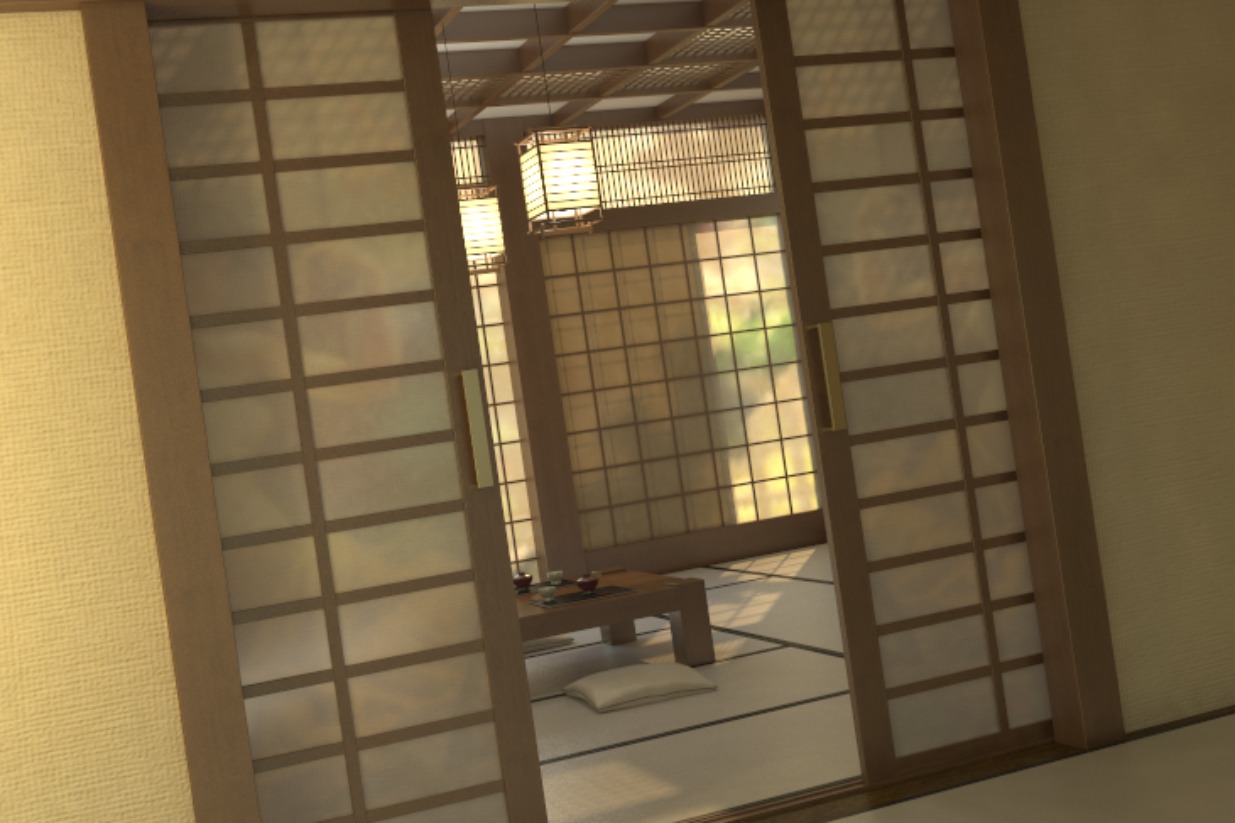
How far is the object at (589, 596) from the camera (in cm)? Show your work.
Opposite edges: (532, 605), (637, 590)
Physical span ~ 44.9 cm
Span in the image = sqrt((637 - 532)**2 + (605 - 590)**2) = 106 px
Focal length ~ 1500 px
Distance = focal length * physical span / span in the image = 1500 * 44.9 / 106 = 635.4 cm
